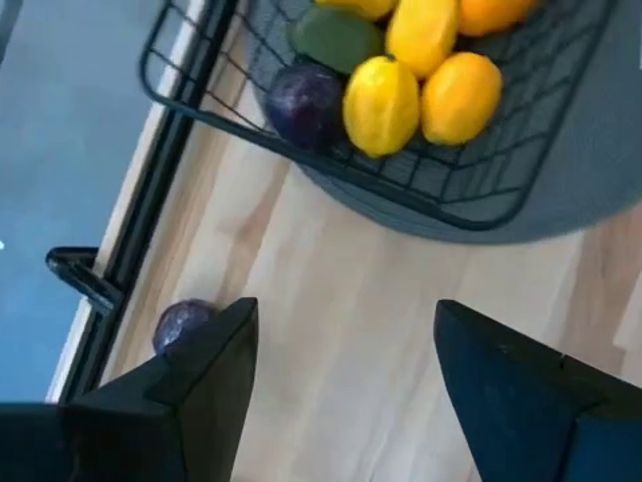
Q1. What is the distance between the camera and the spot at pixel column 454, row 260, in centimeters?
A1. 32.6 centimetres.

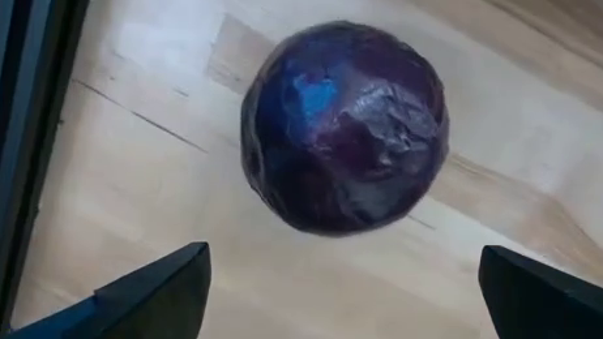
Q2. What is the distance between the camera and the spot at pixel column 591, row 106, in centimeters?
A2. 14.9 centimetres.

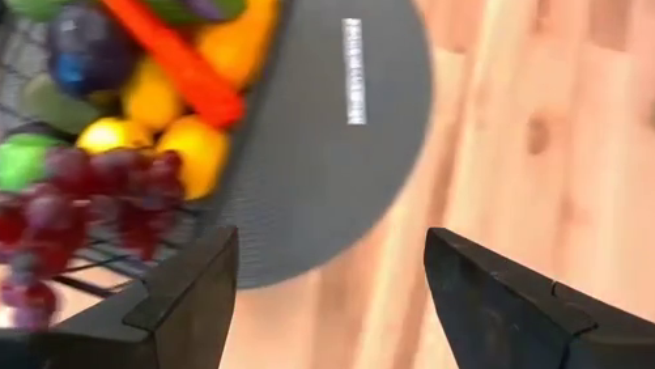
Q3. What is the distance between the camera and the spot at pixel column 356, row 196, in centimeters?
A3. 34.2 centimetres.

